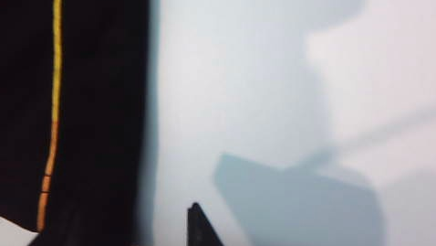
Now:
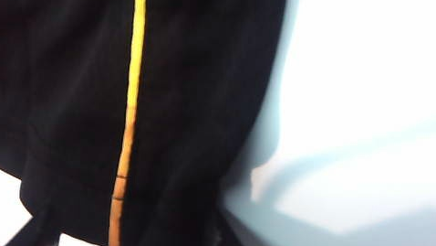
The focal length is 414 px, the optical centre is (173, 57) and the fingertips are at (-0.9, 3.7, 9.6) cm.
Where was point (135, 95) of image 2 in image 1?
[57, 113]
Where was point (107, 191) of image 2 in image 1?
[33, 188]
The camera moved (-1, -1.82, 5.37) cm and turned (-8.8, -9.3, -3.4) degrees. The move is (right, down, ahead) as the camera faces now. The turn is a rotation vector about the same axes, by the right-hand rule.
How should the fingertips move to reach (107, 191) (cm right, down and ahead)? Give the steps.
Match in image 1: (33, 188)
Lens distortion: small
With the camera's turn undone = (33, 188) rotated by (8.8, 9.3, 3.4) degrees = (103, 111)
Parallax in y = 111 - 191 = -80 px
Pixels from centre = 111 - 57 = 54 px
Depth = (focal length * move down - pixels from centre * move ahead) / parallax = (414 * (-1.82) - 54 * 5.37) / (-80) = (-753.48 - 289.98) / (-80) = -1043.46 / (-80) = 13.0 cm
Right of the camera = (x - centre x) * depth / focal length = (107 - 173) * 13.0 / 414 = -2.1 cm
Down from the camera = (y - centre y) * depth / focal length = (191 - 57) * 13.0 / 414 = 4.2 cm
Offset = (right, down, depth) - fingertips = (-2.1, 4.2, 13.0) - (-0.9, 3.7, 9.6) = (-1.2, 0.5, 3.4) cm
If I closed now, would that point be between the fingertips? no
